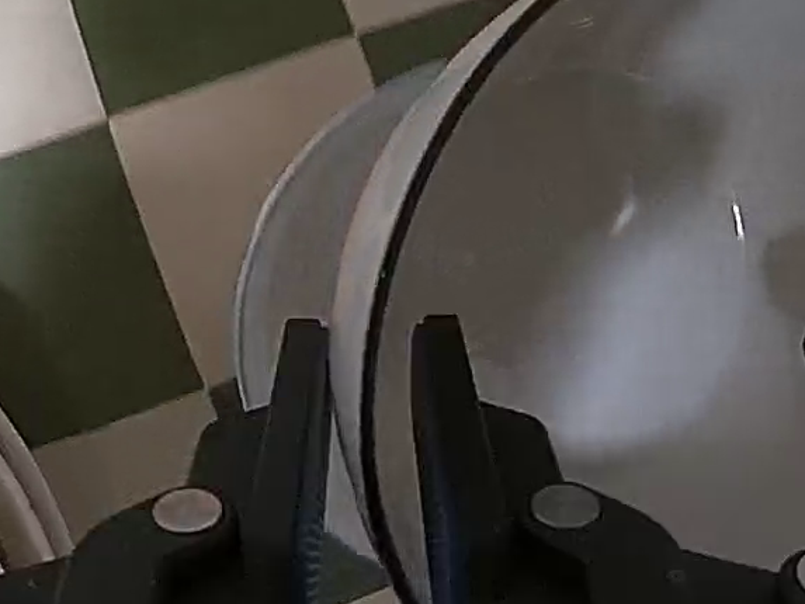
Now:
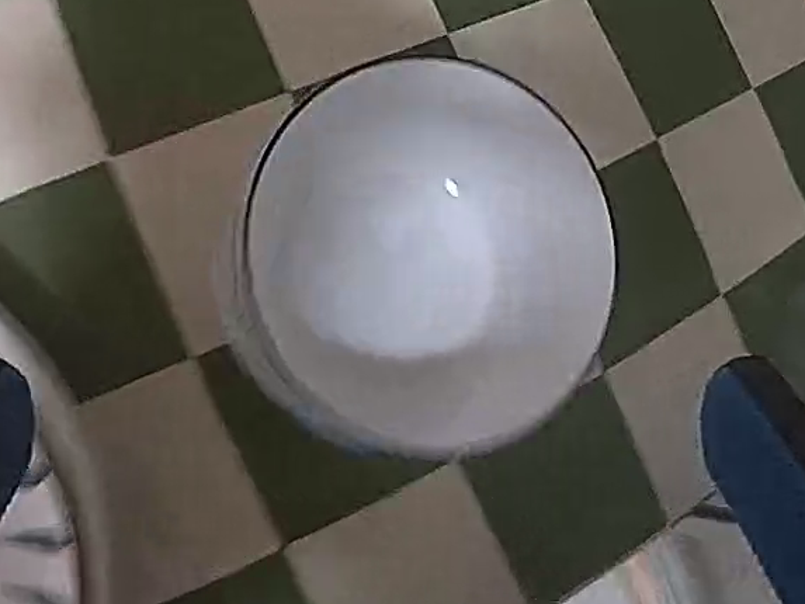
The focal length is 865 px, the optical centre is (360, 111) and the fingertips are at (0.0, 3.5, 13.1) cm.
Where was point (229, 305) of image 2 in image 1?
[254, 324]
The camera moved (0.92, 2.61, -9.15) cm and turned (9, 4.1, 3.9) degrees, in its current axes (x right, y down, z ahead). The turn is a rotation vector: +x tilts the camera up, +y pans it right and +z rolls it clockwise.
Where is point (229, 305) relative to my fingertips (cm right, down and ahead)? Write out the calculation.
In image 1: (254, 324)
Lens distortion: small
With the camera's turn undone = (254, 324) rotated by (-9, -4.1, -3.9) degrees = (203, 488)
Parallax in y = 488 - 305 = 183 px
Pixels from centre = 488 - 111 = 377 px
Depth = (focal length * move down - pixels from centre * move ahead) / parallax = (865 * 2.61 - 377 * (-9.15)) / 183 = (2257.65 - (-3449.55)) / 183 = 5707.2 / 183 = 31.2 cm
Right of the camera ~ -4.9 cm
Down from the camera ~ 7.2 cm
From the fingertips = (right, down, depth) - fingertips = (-4.9, 7.2, 31.2) - (0.0, 3.5, 13.1) = (-4.9, 3.7, 18.1) cm
Between the fingers? no
